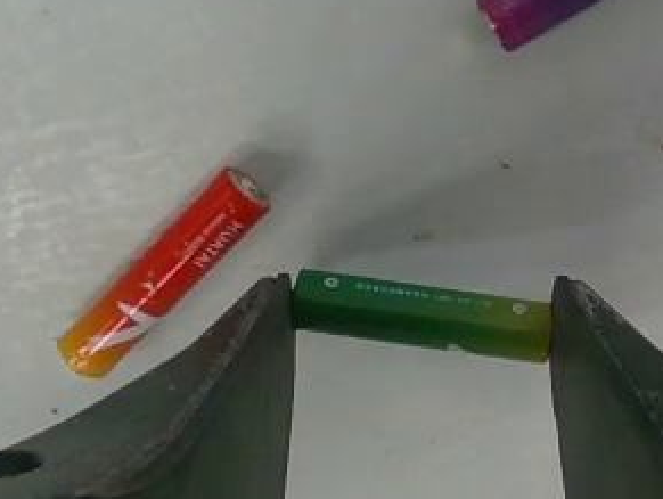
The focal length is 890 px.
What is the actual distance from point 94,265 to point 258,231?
2.8 centimetres

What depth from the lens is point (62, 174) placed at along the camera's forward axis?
150 millimetres

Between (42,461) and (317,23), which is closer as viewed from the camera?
(42,461)

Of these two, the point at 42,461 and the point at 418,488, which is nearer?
the point at 42,461

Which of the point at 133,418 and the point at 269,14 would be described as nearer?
the point at 133,418

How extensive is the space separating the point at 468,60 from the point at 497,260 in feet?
0.12

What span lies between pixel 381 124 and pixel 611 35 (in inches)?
1.63

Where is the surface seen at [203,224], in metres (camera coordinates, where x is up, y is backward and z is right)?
(0.004, -0.147, -0.020)

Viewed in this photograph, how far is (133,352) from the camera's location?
165mm

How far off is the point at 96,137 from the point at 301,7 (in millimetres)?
39

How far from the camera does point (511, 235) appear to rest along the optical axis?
0.16 metres

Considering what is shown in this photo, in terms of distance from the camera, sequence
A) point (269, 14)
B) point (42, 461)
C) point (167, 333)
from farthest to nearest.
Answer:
point (167, 333) > point (269, 14) > point (42, 461)

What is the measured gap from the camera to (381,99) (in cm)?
14.7

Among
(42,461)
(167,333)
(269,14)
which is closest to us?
(42,461)

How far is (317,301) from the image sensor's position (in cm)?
14.9

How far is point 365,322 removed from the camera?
14.8 centimetres

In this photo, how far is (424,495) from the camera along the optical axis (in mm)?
182

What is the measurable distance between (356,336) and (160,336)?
0.122 feet

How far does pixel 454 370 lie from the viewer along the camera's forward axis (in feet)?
0.56

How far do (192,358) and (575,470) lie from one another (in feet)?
0.18

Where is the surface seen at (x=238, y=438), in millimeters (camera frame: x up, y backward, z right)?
(-21, -103, -10)

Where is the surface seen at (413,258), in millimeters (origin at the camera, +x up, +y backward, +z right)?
(-2, -159, 15)

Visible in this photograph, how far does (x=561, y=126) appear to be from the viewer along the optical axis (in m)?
0.15
